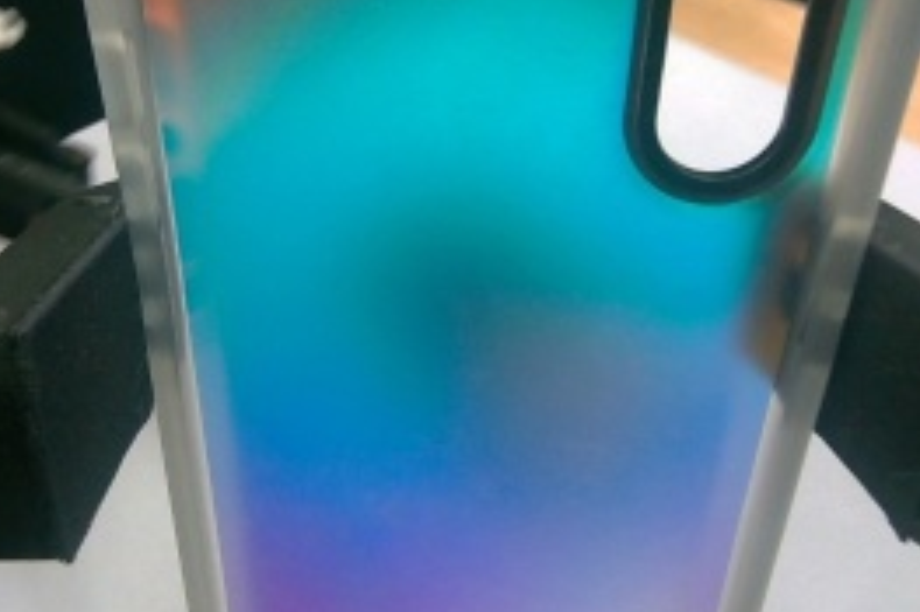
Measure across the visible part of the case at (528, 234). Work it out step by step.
Actual span: about 7.6 cm
Opposite edges: (131, 234), (869, 234)
Apparent span = 869 - 131 = 738 px
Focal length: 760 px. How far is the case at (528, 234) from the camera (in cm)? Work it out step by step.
Distance = focal length * actual span / apparent span = 760 * 7.6 / 738 = 7.8 cm
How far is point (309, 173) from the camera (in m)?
0.08
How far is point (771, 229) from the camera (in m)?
0.08
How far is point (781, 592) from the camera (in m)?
0.25
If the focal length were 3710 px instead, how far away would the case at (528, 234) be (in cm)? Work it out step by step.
Distance = focal length * actual span / apparent span = 3710 * 7.6 / 738 = 38.2 cm
